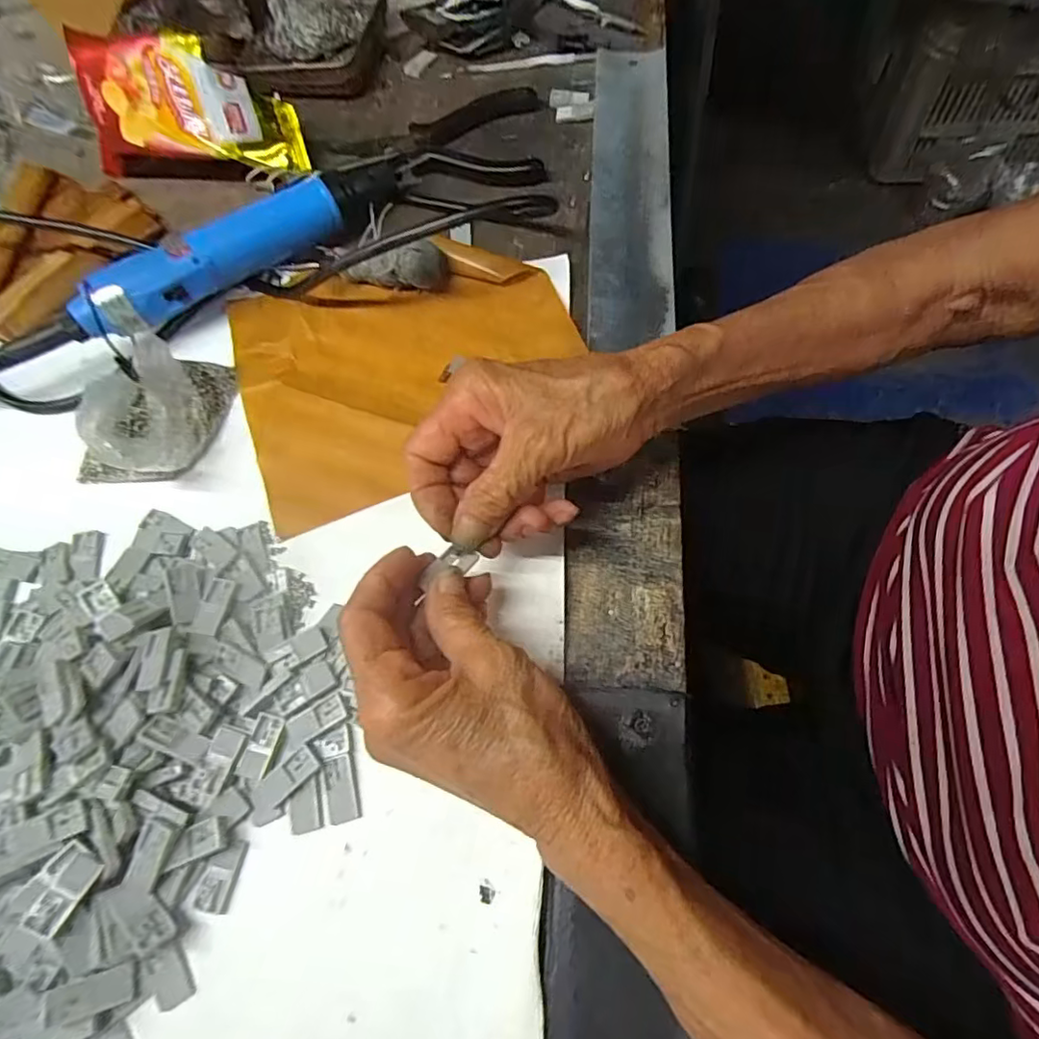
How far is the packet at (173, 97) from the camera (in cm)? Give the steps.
Endpoints: (67, 35), (310, 171)
True span ≈ 19.0 cm
Span in pixels = √((310 − 67)² + (171 − 35)²) = 278 px
Focal length ≈ 600 px
Distance from the camera = focal length × true span / span in pixels = 600 × 19.0 / 278 = 41.0 cm
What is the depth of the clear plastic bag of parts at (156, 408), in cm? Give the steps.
Endpoints: (78, 407), (232, 406)
True span ≈ 8.6 cm
Span in pixels = √((232 − 78)² + (407 − 406)²) = 154 px
Distance from the camera = focal length × true span / span in pixels = 600 × 8.6 / 154 = 33.5 cm
